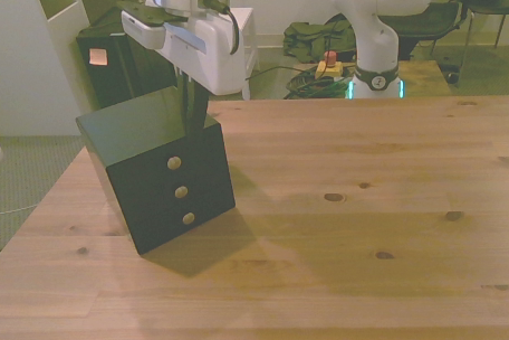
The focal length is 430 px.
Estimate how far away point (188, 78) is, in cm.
53.5
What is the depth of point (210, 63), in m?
0.464
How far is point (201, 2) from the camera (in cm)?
47.1
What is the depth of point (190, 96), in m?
0.541
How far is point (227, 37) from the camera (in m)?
0.452
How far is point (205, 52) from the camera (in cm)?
46.7
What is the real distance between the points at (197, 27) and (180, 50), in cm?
6.1
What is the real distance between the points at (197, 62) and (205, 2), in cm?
6.6
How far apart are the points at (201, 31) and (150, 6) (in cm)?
13.9
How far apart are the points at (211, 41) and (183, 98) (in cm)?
13.5
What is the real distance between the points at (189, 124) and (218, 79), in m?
0.131
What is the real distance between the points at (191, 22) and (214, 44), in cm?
5.4
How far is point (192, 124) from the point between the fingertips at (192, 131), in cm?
2.0
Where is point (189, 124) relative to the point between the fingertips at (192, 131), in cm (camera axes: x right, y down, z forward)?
0.1, -0.9, -2.1
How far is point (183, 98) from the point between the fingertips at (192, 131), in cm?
5.0
